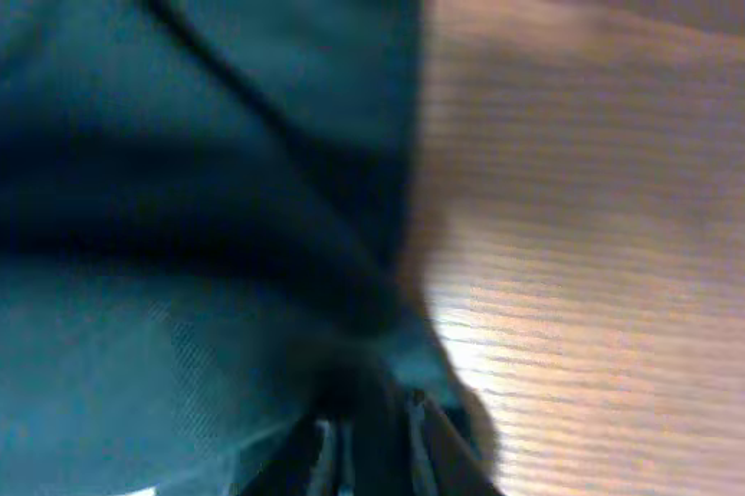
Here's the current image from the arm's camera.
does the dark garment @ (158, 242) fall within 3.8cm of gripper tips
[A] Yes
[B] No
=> [B] No
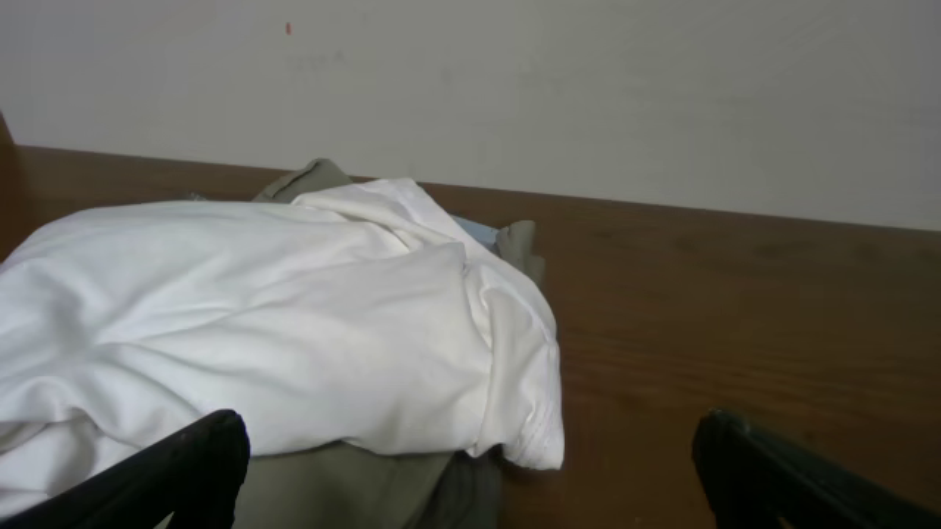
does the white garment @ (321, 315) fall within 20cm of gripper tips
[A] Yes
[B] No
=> [A] Yes
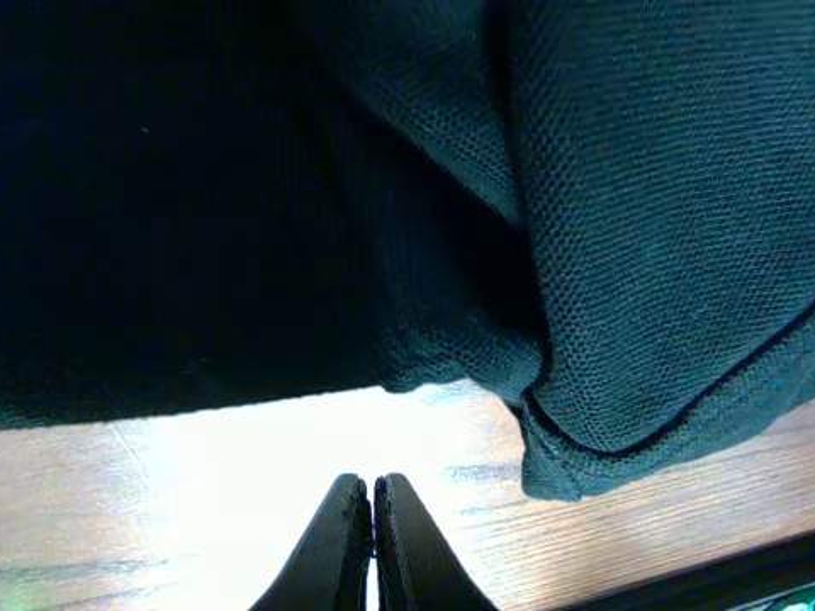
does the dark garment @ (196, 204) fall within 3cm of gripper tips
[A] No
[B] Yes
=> [A] No
